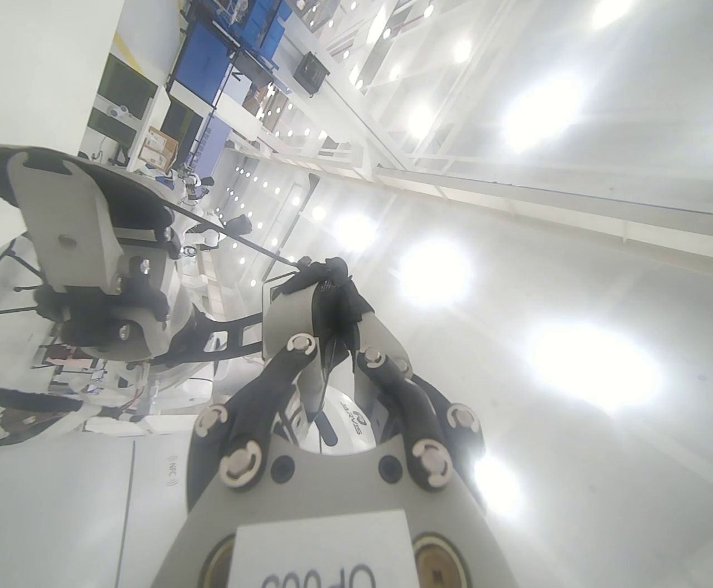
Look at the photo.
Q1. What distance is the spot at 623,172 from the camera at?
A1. The camera is 10.2 ft from the spot at 623,172.

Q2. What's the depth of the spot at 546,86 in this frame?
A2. 12.4 ft from the camera.

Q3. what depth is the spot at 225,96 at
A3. Roughly 16.5 ft.

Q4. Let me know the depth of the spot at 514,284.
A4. Roughly 12.4 ft from the viewpoint.

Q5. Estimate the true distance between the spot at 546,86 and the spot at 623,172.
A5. Somewhere around 5.9 ft.

